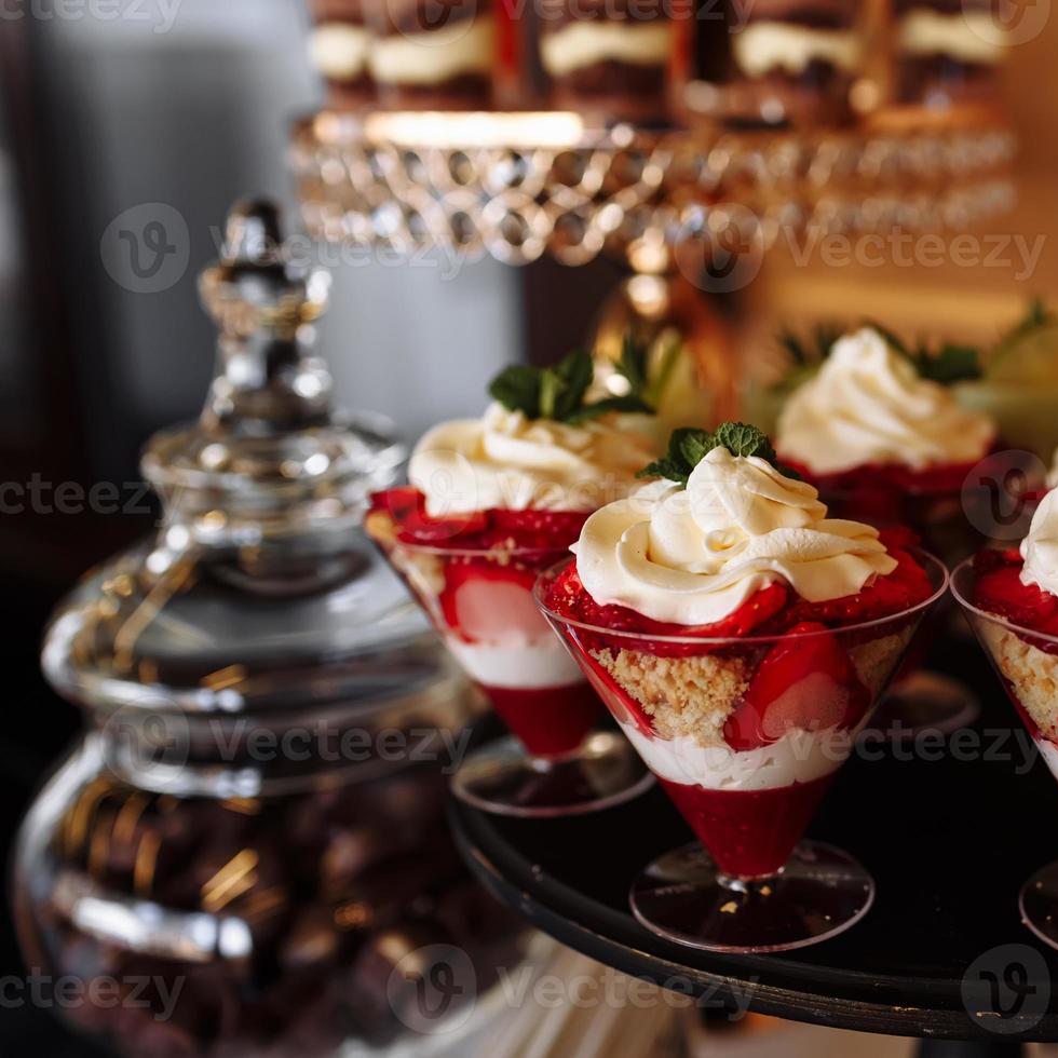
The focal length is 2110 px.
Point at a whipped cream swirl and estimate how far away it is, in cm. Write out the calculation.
Pixel: (722, 543)
Edge pixels: (573, 550), (875, 537)
Size in pixels = sqrt((875 - 573)^2 + (550 - 537)^2) = 302 px
True size: about 5.9 cm
Distance from the camera = focal length * true size / size in pixels = 2110 * 5.9 / 302 = 41.2 cm
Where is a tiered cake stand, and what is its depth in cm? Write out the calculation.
Pixel: (635, 182)
Edge pixels: (299, 182), (1009, 182)
Size in pixels = 1009 - 299 = 710 px
True size: about 20.4 cm
Distance from the camera = focal length * true size / size in pixels = 2110 * 20.4 / 710 = 60.6 cm
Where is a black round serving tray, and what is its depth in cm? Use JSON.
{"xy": [976, 871], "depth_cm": 44.5}
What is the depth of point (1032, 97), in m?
0.72
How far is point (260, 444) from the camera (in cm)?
55.0
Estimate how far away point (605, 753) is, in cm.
51.4
